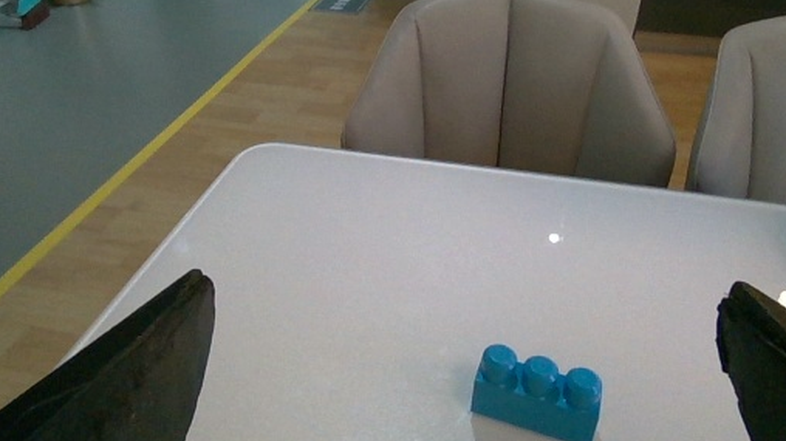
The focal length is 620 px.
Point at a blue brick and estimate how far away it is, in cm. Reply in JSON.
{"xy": [520, 393], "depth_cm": 45.7}
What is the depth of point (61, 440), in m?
0.064
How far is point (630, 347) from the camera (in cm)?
55.4
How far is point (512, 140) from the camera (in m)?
0.886
